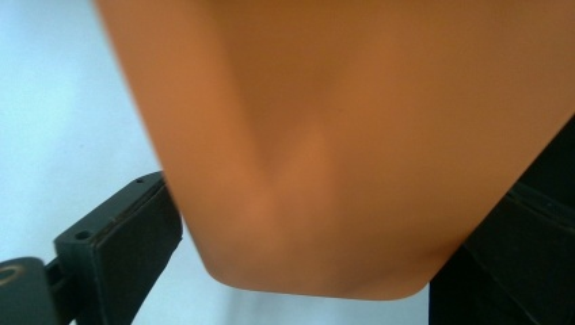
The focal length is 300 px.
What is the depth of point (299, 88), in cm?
4.5
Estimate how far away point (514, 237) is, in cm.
6.5
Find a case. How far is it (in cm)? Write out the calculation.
Pixel: (339, 136)
Edges: (156, 150), (541, 150)
Size in pixels = 541 − 156 = 385 px
Real size ≈ 6.9 cm
Depth = focal length × real size / size in pixels = 300 × 6.9 / 385 = 5.4 cm
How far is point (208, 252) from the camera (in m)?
0.09
